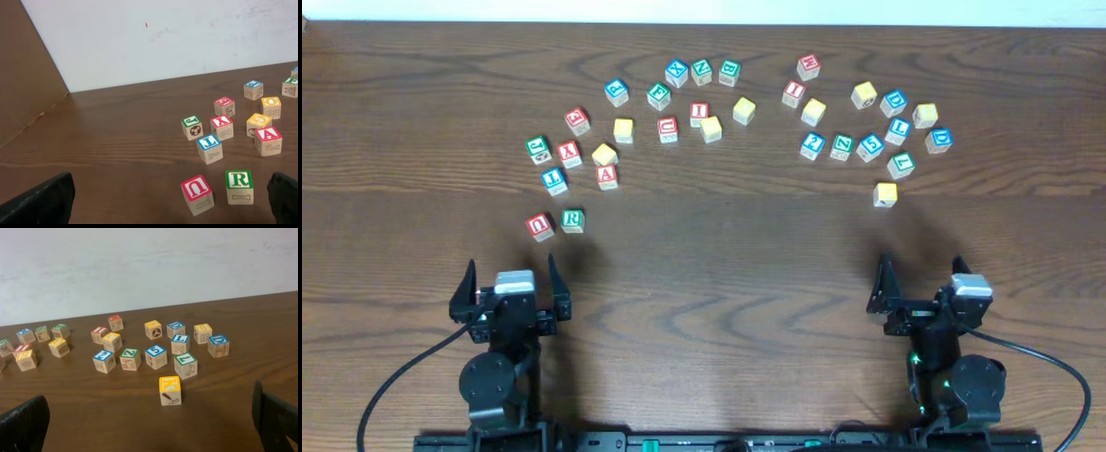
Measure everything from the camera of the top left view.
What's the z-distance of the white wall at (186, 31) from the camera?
21.4 inches
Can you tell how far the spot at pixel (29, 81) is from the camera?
24.8 inches
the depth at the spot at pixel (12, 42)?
23.5 inches
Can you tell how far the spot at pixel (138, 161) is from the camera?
13.9 inches
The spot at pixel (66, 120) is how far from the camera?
22.6 inches
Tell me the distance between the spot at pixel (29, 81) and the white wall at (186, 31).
18.9 inches
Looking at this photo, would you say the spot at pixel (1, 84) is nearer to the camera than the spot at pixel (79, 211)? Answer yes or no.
No
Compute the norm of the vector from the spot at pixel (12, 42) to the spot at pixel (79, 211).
20.7 inches
